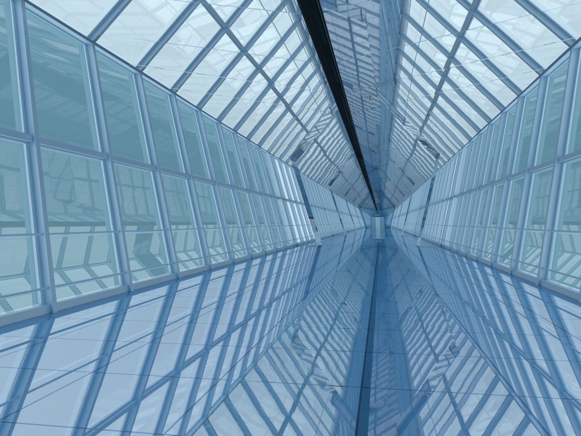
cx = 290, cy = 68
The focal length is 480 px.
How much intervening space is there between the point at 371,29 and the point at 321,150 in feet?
42.5

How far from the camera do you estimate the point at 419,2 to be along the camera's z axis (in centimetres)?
624

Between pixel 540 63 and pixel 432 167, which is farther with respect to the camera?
pixel 432 167

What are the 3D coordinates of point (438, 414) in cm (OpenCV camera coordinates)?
(87, 204, 283)

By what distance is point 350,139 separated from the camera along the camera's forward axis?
15.5 m

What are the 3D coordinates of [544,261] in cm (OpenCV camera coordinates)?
(463, 352, 873)

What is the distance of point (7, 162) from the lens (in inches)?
1652

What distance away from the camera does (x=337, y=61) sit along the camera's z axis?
7785 millimetres

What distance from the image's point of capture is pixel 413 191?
41.2 m

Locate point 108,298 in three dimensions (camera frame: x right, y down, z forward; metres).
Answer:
(-2.71, 3.43, 7.14)

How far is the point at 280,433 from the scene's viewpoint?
2576 mm

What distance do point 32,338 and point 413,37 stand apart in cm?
607

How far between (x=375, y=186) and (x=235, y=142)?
19.7m

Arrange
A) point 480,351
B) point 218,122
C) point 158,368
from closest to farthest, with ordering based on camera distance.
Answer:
point 158,368
point 480,351
point 218,122

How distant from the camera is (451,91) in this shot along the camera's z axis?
37.5 feet

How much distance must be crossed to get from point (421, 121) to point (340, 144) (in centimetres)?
337

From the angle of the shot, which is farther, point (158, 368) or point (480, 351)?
point (480, 351)

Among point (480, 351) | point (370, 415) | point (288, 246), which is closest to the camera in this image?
point (370, 415)

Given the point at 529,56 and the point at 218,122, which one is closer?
the point at 529,56

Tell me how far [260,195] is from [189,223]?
37.6ft

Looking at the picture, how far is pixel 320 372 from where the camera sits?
3.62 meters

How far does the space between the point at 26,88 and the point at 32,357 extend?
4.13 meters

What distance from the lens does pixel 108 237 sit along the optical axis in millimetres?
33975
